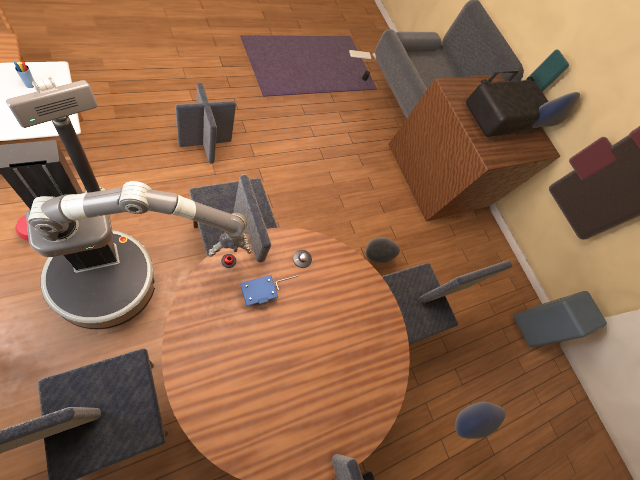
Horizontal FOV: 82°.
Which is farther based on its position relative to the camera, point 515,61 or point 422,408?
point 515,61

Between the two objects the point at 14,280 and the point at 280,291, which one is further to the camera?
the point at 14,280

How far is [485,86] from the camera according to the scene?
2.794 meters

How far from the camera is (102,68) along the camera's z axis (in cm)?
315.1

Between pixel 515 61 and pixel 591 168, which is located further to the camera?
pixel 515 61

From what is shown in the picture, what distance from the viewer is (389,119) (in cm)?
391.6

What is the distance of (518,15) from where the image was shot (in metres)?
3.146

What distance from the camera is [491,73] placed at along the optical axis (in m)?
3.388

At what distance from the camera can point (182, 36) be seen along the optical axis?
11.659 feet

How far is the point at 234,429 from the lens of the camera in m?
1.687

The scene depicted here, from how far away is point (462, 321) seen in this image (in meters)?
3.165

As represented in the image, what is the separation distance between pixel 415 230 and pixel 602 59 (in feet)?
6.006

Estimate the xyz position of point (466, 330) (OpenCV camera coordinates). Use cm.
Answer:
(123.8, 76.5, 314.0)

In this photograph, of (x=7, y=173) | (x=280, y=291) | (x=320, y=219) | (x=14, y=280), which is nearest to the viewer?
(x=7, y=173)

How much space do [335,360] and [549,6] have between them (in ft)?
10.349

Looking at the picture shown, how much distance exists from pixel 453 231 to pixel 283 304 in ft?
7.155

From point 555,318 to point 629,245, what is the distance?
75.0 cm

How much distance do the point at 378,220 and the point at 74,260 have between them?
7.544 feet

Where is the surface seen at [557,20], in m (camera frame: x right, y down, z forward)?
(1.843, -1.703, 2.883)

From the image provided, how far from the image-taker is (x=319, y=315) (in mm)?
2022

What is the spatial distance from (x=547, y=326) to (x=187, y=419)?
280.8 cm

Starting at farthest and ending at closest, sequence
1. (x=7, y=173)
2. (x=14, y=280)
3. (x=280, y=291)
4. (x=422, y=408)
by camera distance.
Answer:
(x=422, y=408) > (x=14, y=280) > (x=280, y=291) > (x=7, y=173)

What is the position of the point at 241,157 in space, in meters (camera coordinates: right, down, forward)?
(-0.674, -0.709, 3.192)
